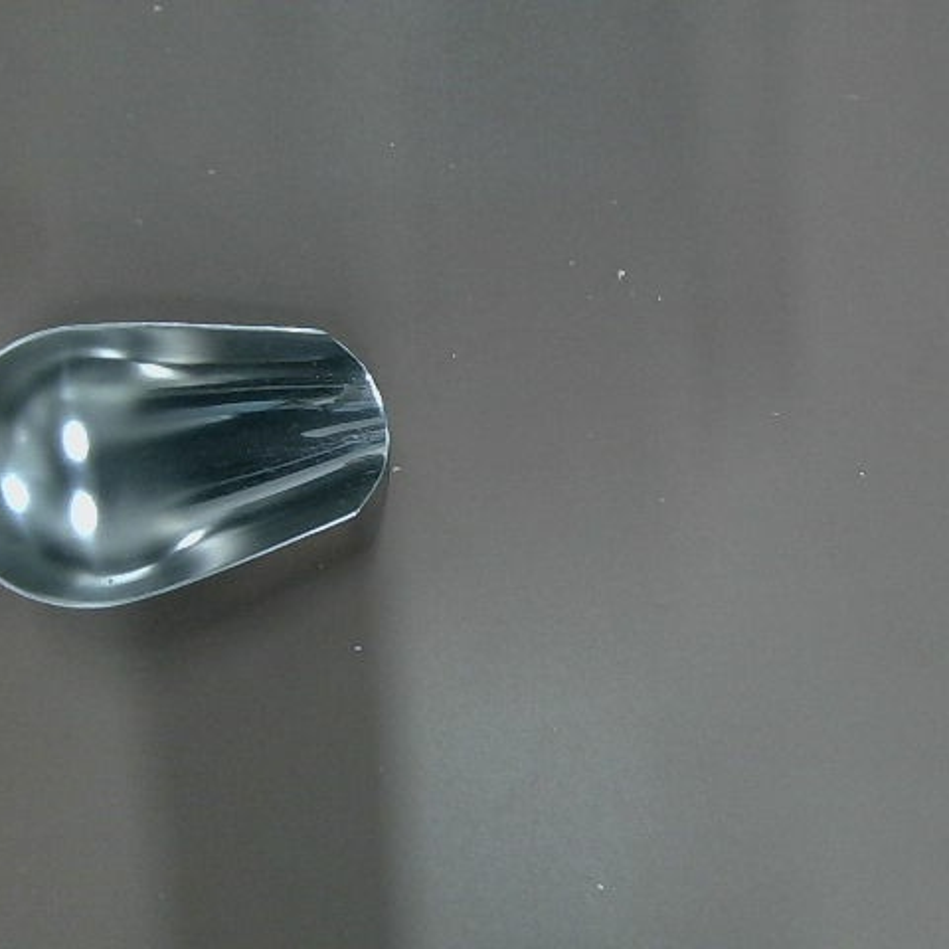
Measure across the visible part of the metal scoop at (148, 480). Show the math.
Real span ≈ 9.9 cm
Edges: (148, 323), (148, 600)
Span in pixels = 600 − 323 = 277 px
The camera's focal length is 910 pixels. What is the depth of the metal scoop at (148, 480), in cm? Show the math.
Distance = focal length × real span / span in pixels = 910 × 9.9 / 277 = 32.5 cm
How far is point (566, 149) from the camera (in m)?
0.348
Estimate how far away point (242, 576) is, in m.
0.356
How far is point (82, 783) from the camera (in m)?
0.361
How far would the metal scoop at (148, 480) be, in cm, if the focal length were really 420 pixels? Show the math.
Distance = focal length × real span / span in pixels = 420 × 9.9 / 277 = 15.0 cm
